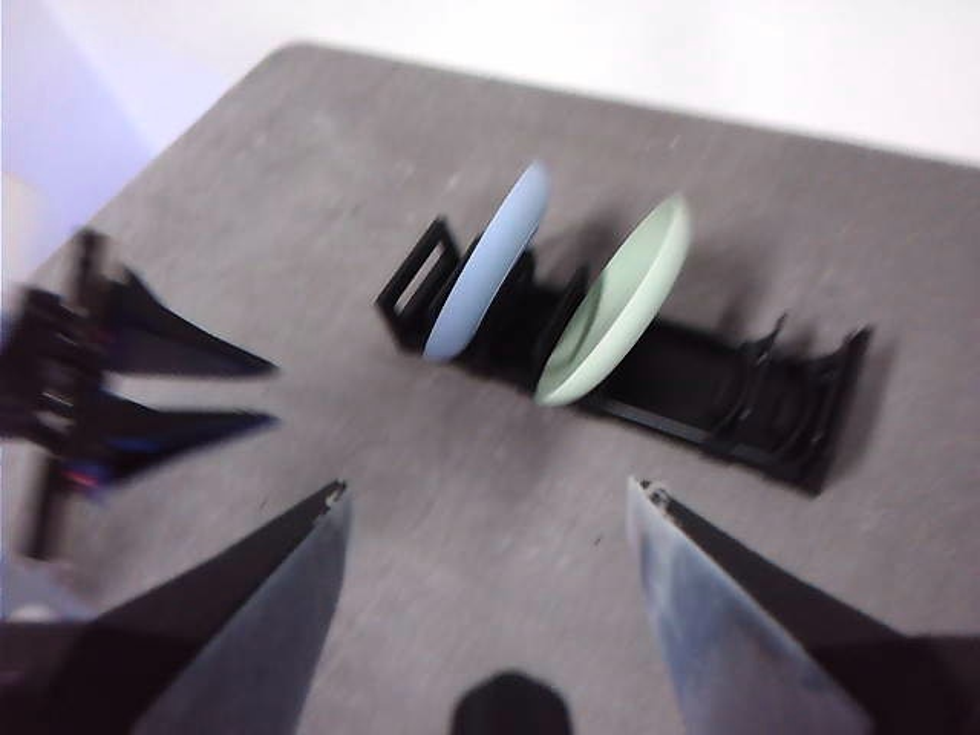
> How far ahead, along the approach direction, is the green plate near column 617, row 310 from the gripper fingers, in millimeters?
378 mm more.
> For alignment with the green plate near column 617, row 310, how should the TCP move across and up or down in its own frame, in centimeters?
The gripper should go 8.4 cm right and 7.2 cm down.
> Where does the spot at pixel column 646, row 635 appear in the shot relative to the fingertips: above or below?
The spot at pixel column 646, row 635 appears below the fingertips in the shot.
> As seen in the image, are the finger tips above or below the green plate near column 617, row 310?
In the image, the finger tips are below the green plate near column 617, row 310.
